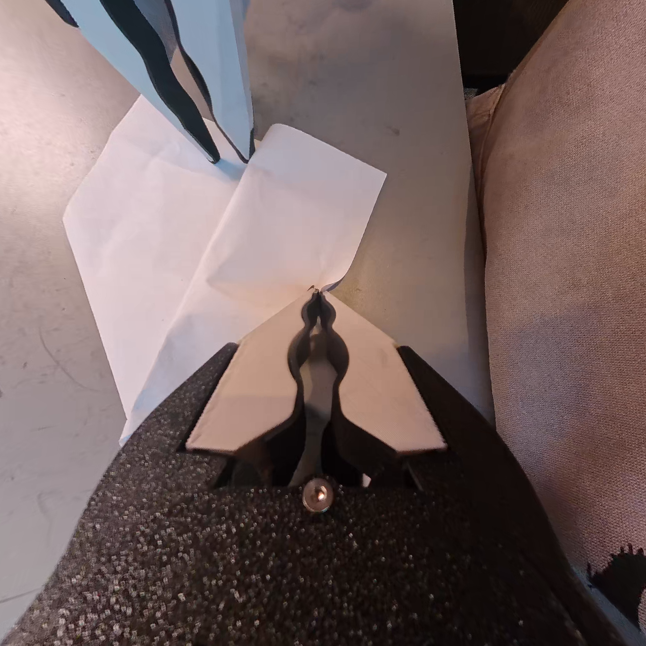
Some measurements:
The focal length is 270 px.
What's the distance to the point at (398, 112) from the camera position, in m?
0.175

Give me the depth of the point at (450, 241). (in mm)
166

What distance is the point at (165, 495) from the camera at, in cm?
5.5

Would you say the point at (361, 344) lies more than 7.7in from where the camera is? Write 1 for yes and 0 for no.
0

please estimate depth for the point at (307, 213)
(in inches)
6.3

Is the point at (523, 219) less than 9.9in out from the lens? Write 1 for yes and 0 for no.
1

